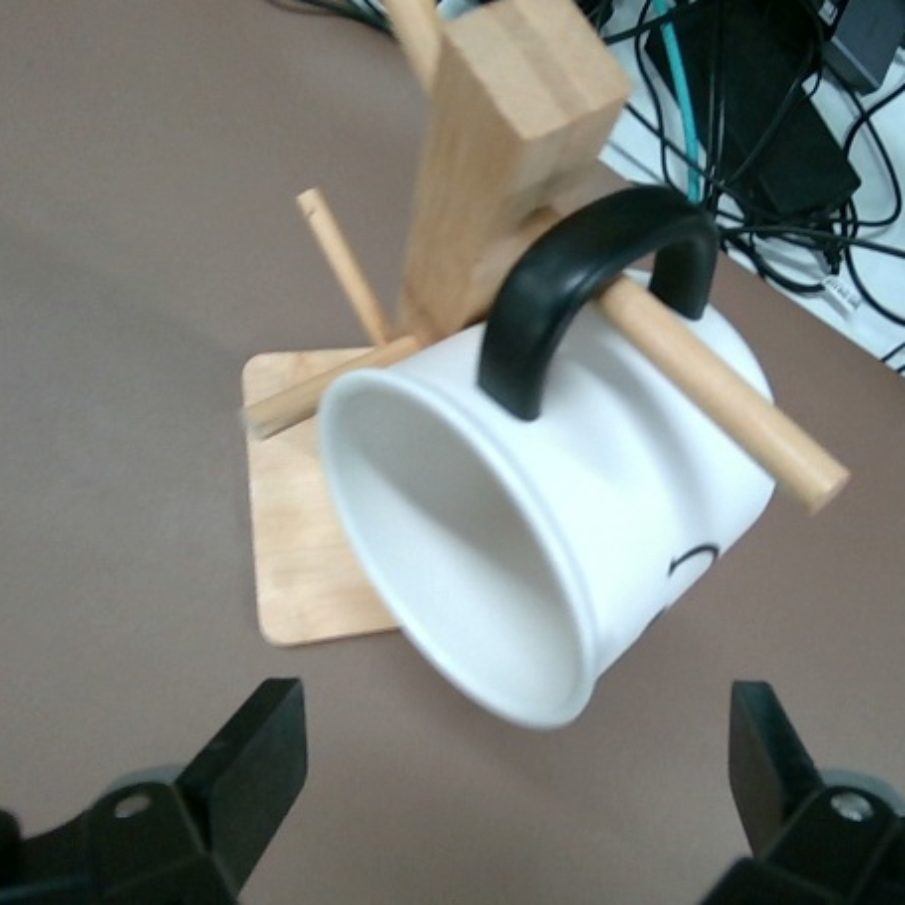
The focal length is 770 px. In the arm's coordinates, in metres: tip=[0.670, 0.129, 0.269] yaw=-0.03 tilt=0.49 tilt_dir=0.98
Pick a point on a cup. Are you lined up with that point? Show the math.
Cup: at (605, 482)
Spot straight below the gripper: (493, 723)
Error right in the image: about 0.014 m
Error up in the image: about 0.047 m
Image right, in the arm's axes = (cos(yaw), sin(yaw)) = (cos(-0.03), sin(-0.03)) = (1.000, -0.030)
Image up, in the arm's axes = (-sin(yaw), cos(yaw)) = (0.030, 1.000)
Move = error right * image right + error up * image up = 0.014 * (1.000, -0.030) + 0.047 * (0.030, 1.000) = (0.015, 0.047) m
Target = tip + move = (0.670, 0.129) + (0.015, 0.047) = (0.685, 0.176) m
Length of the move = sqrt(0.015^2 + 0.047^2) = 0.049 m
Lined up (within 0.02 m)? 0.049 >= 0.02, so no
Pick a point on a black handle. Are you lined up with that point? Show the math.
Black handle: at (605, 237)
Spot straight below the gripper: (493, 723)
Error right in the image: about 0.005 m
Error up in the image: about 0.087 m
Image right, in the arm's axes = (cos(yaw), sin(yaw)) = (cos(-0.03), sin(-0.03)) = (1.000, -0.030)
Image up, in the arm's axes = (-sin(yaw), cos(yaw)) = (0.030, 1.000)
Move = error right * image right + error up * image up = 0.005 * (1.000, -0.030) + 0.087 * (0.030, 1.000) = (0.008, 0.087) m
Target = tip + move = (0.670, 0.129) + (0.008, 0.087) = (0.678, 0.216) m
Length of the move = sqrt(0.008^2 + 0.087^2) = 0.087 m
Lined up (within 0.02 m)? 0.087 >= 0.02, so no
